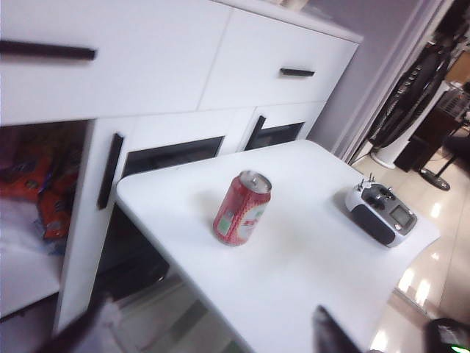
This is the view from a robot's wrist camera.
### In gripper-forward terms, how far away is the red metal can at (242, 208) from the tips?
about 34.0 cm

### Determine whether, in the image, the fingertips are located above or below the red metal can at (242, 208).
below

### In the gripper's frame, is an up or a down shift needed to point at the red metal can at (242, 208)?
down

